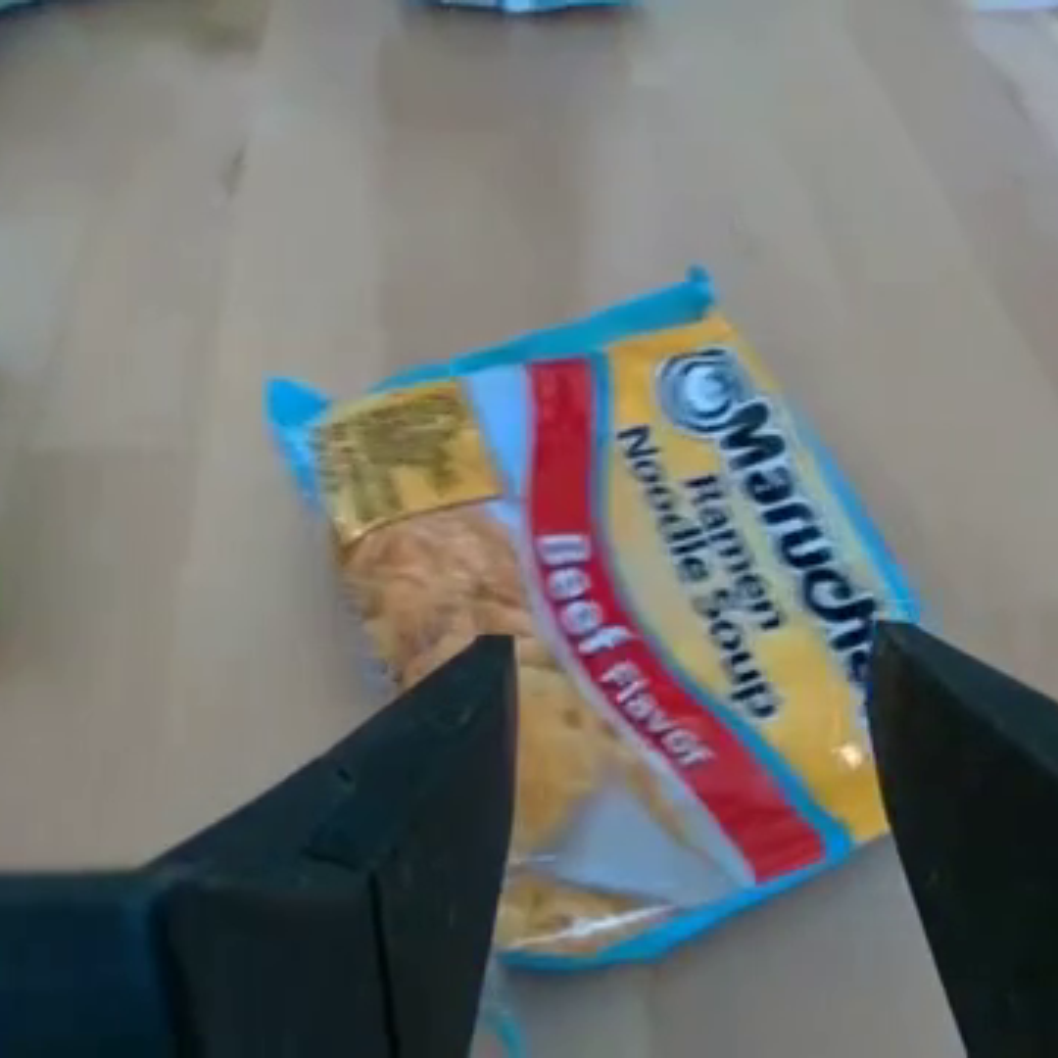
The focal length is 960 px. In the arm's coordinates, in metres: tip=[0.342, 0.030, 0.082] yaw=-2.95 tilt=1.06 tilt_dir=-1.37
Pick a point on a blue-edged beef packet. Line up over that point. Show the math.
Blue-edged beef packet: pixel (589, 615)
Where the gripper would land: (658, 882)
Error right in the image ≈ -0.011 m
Error up in the image ≈ 0.047 m
Image right, in the arm's axes = (cos(yaw), sin(yaw)) = (cos(-2.95), sin(-2.95)) = (-0.982, -0.190)
Image up, in the arm's axes = (-sin(yaw), cos(yaw)) = (0.190, -0.982)
Move = error right * image right + error up * image up = -0.011 * (-0.982, -0.190) + 0.047 * (0.190, -0.982) = (0.020, -0.044) m
Target = tip + move = (0.342, 0.030) + (0.020, -0.044) = (0.362, -0.014) m
Length of the move = sqrt(0.020^2 + (-0.044)^2) = 0.048 m
Lined up to begin with (within 0.02 m)? 0.048 >= 0.02, so no
